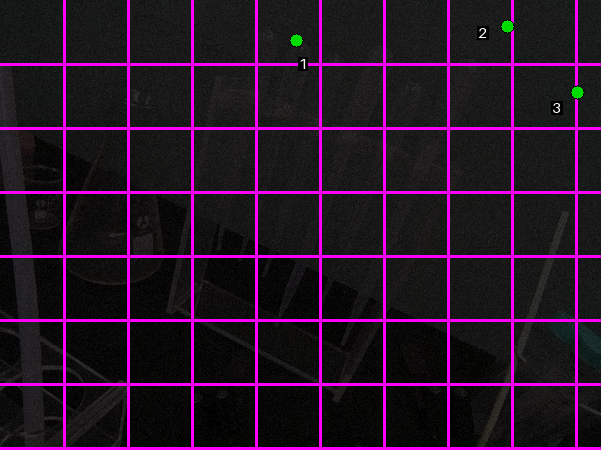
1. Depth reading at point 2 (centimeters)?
about 50.4 centimeters
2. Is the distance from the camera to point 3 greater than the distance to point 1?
no
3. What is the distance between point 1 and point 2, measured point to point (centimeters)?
about 31.2 centimeters
